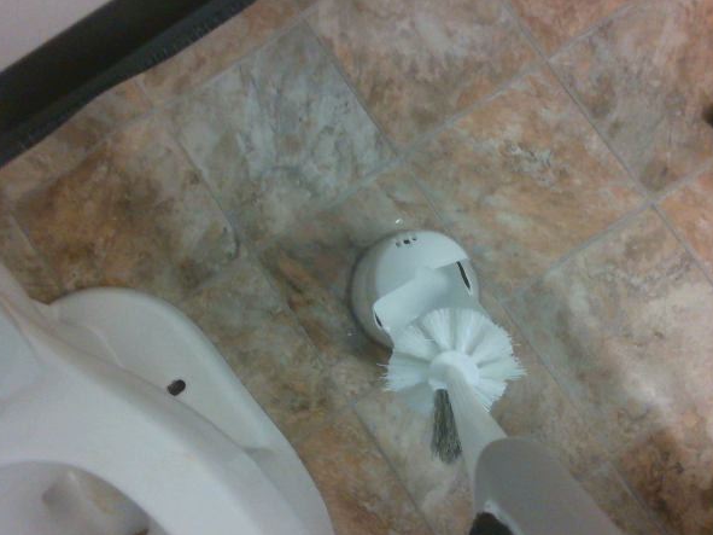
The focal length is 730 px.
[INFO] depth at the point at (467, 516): 77.9cm
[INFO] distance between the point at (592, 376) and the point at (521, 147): 26.2cm
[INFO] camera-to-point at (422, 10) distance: 84.0cm
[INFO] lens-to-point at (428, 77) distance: 83.2cm
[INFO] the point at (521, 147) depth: 82.1cm
